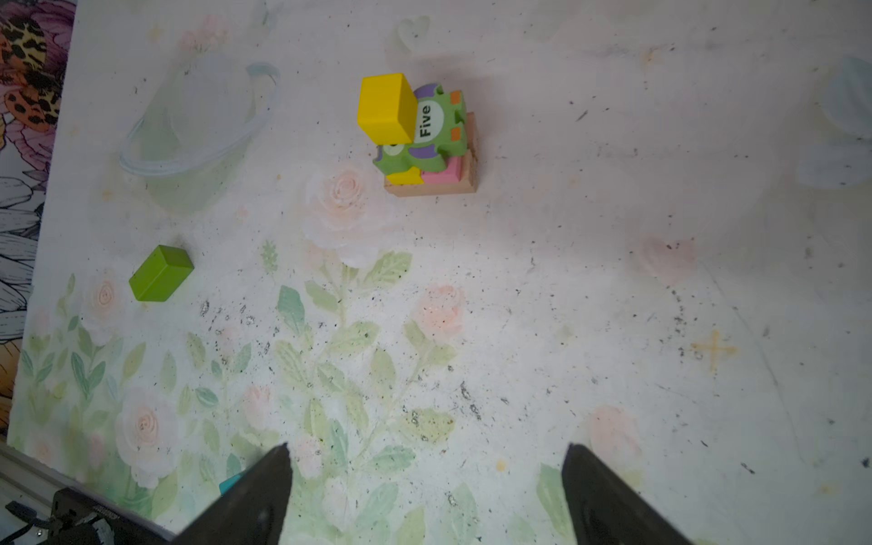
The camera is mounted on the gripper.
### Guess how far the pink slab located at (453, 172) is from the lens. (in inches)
9.1

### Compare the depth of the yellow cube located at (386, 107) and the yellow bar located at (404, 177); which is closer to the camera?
yellow cube

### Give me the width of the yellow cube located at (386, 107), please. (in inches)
1.6

